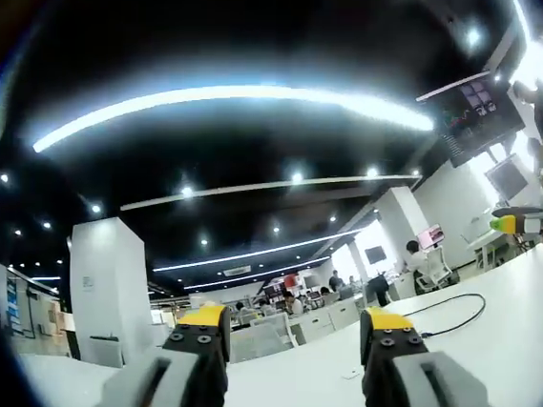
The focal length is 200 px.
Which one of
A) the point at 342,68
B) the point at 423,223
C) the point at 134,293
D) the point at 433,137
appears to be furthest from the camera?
the point at 423,223

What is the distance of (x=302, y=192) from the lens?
12.413ft

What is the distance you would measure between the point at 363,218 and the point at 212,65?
5.902m

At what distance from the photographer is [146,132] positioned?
192.2 cm

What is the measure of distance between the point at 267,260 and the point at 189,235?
8.038 feet

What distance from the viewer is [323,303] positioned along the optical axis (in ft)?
10.460

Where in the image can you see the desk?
(505,331)

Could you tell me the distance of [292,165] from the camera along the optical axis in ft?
10.198

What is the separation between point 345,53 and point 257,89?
1101mm

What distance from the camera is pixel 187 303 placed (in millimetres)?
5034

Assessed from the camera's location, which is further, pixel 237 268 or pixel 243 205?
pixel 237 268

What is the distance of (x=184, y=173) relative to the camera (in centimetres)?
267.8

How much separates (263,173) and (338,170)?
4.467 feet

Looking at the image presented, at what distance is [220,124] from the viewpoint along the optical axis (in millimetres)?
2180

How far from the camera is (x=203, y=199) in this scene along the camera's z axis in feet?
10.725

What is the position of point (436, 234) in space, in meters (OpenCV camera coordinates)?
(3.203, 0.586, 2.925)

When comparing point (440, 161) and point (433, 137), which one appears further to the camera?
point (440, 161)

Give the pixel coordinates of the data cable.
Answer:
[484, 305]

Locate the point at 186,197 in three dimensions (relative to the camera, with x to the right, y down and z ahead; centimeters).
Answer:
(-121.2, -9.0, 269.4)
